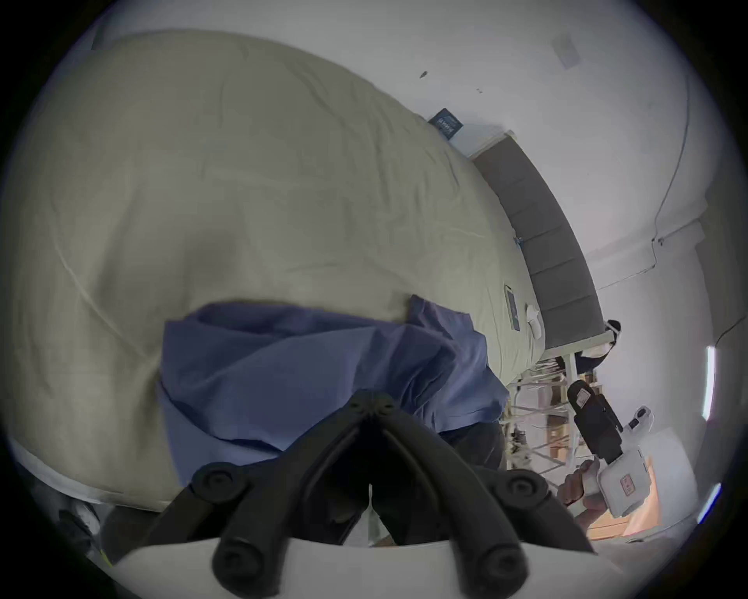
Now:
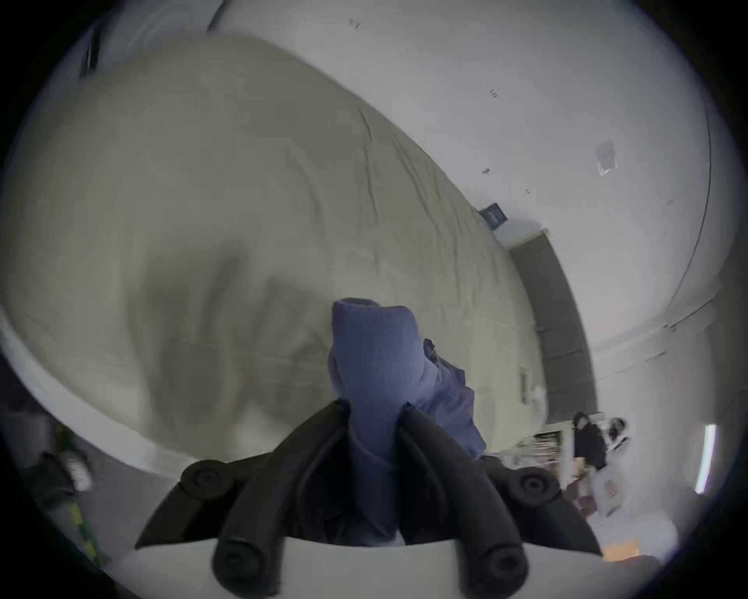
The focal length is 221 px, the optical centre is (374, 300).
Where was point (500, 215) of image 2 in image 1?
[452, 121]
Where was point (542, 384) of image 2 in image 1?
[534, 303]
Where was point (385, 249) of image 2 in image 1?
[230, 146]
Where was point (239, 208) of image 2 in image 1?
out of view
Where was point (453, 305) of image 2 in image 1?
[378, 206]
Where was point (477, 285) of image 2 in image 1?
[424, 184]
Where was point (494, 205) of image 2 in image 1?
[444, 111]
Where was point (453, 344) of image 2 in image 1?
[381, 262]
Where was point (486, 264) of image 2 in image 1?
[437, 165]
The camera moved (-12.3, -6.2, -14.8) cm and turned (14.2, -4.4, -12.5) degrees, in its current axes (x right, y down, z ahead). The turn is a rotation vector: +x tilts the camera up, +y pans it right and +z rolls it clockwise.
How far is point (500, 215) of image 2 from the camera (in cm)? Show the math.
Match in image 1: (452, 121)
Lens distortion: too large to triangulate
Estimated depth ~ 118.2 cm
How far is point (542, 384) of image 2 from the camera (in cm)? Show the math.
Match in image 1: (534, 303)
Lens distortion: too large to triangulate
Estimated depth ~ 79.9 cm
